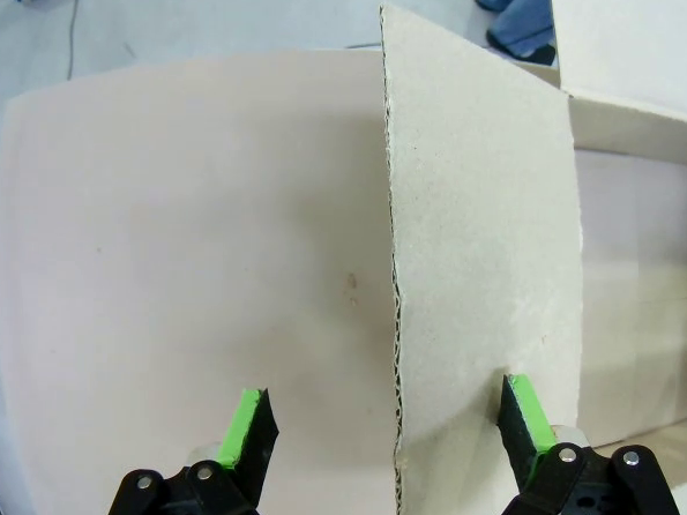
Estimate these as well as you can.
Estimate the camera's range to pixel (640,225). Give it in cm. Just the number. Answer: 28.8
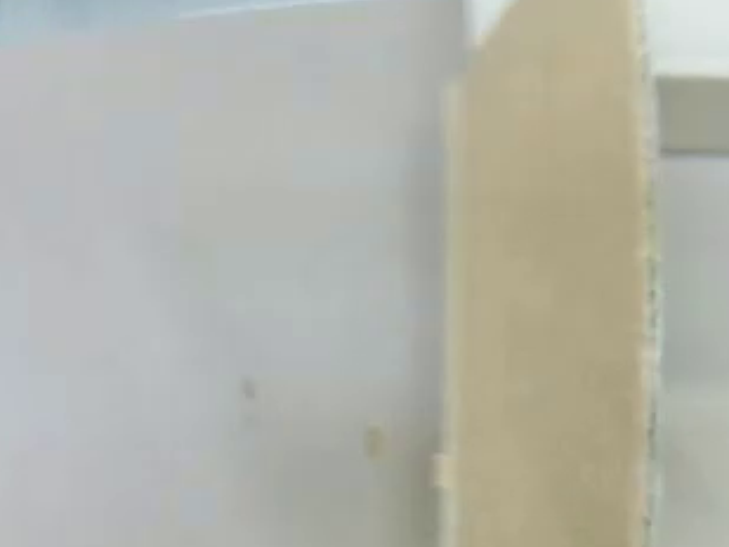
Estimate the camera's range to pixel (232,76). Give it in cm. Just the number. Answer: 37.6
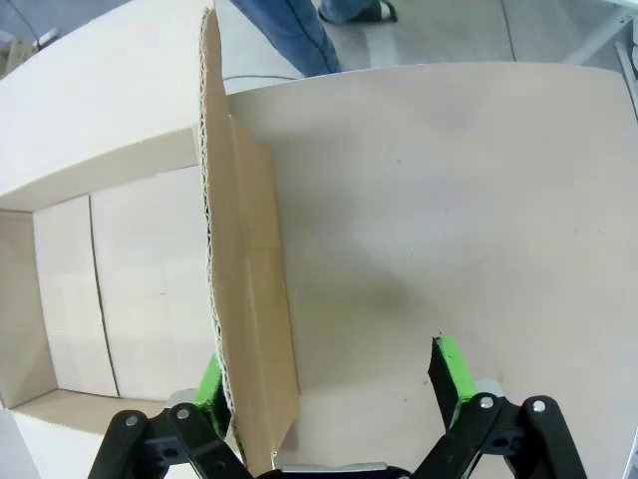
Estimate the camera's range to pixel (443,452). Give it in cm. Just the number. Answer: 8.1
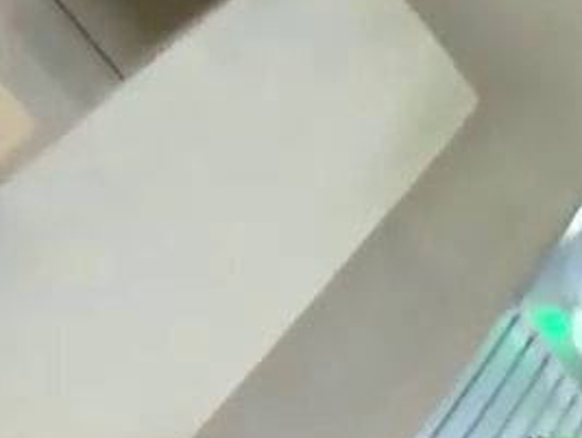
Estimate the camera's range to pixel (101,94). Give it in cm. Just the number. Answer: 44.2
